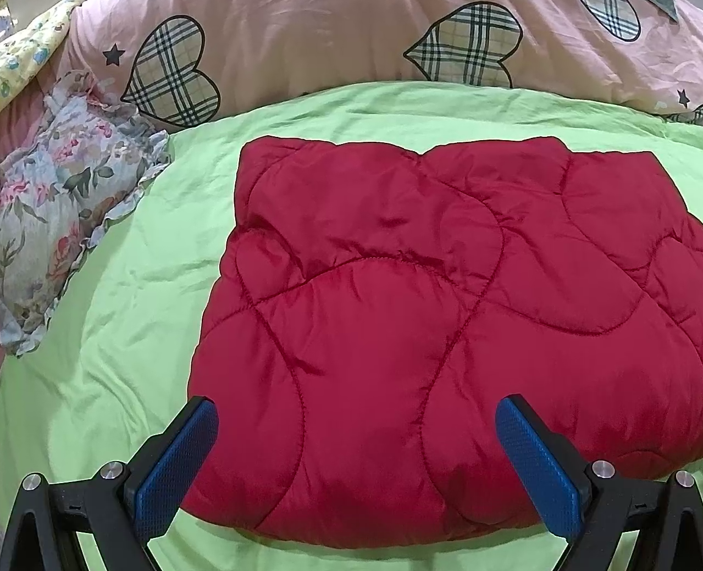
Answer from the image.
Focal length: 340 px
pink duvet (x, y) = [308, 19]
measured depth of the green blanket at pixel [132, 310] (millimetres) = 355
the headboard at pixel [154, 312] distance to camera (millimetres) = Not in this picture.
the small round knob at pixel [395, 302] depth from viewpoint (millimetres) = Not in the image.
